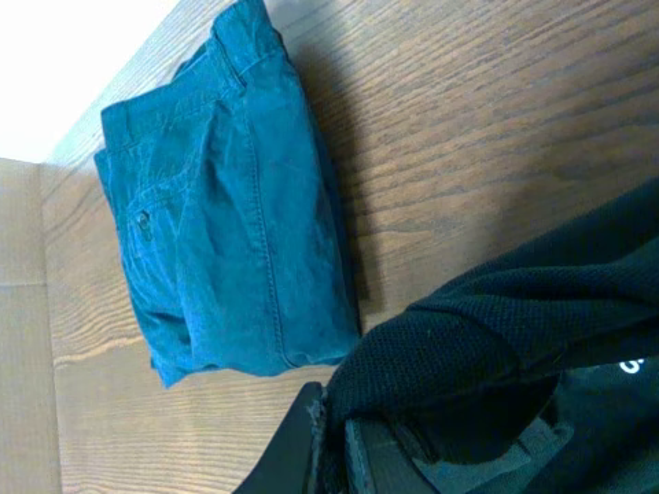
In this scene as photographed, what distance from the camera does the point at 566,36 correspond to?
241mm

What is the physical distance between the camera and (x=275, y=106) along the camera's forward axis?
0.284m

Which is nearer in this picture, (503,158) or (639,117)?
(639,117)

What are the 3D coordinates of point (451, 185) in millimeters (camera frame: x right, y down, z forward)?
(77, -39, 282)

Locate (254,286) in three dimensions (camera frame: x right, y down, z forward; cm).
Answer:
(-4.6, 2.4, 27.6)

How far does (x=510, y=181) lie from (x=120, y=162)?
0.321 m

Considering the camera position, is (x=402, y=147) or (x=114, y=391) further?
(x=114, y=391)

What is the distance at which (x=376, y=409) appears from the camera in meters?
0.080

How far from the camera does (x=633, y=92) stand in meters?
0.221

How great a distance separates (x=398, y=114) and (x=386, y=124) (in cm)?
1.1

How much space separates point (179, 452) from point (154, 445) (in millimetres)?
51

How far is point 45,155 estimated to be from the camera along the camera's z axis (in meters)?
0.746

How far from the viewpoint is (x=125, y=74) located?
1.873 ft

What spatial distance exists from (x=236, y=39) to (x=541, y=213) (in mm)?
215

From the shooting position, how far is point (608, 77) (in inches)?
8.96

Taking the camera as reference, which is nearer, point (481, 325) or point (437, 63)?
point (481, 325)

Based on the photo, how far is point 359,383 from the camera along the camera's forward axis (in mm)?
86

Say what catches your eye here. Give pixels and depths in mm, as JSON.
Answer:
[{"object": "black fabric", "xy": [483, 345], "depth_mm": 95}, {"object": "blue shorts", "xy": [229, 206], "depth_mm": 289}]
